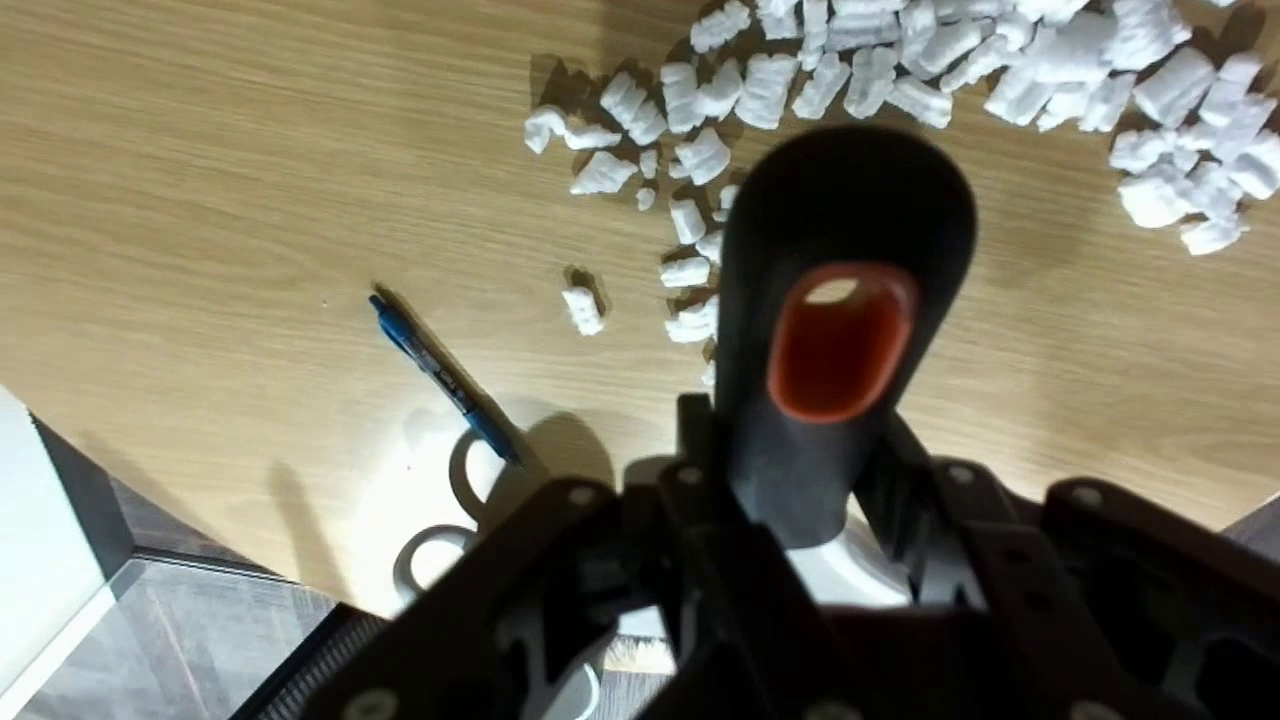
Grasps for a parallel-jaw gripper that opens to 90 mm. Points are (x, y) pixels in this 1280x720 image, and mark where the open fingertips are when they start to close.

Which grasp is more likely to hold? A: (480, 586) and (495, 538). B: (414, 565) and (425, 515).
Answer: B

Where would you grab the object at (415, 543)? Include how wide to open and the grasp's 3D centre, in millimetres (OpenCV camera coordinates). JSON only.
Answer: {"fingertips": [[395, 525], [449, 549]], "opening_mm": 38, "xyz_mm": [-145, 114, 477]}

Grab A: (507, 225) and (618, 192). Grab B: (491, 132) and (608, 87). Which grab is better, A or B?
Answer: B

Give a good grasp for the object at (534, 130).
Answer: [[525, 184], [629, 83]]

